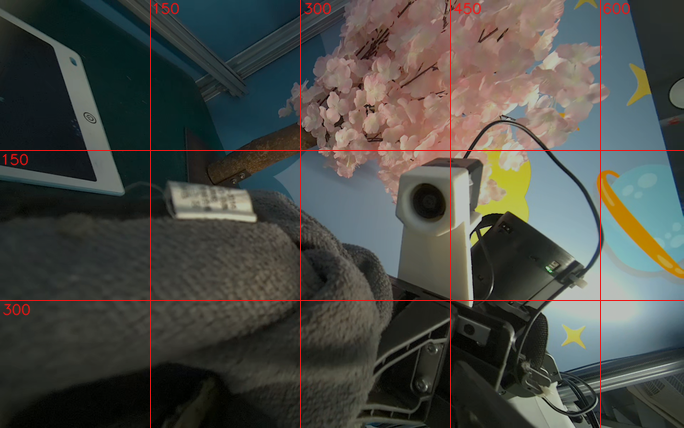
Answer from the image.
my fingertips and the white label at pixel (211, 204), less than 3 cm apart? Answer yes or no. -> no
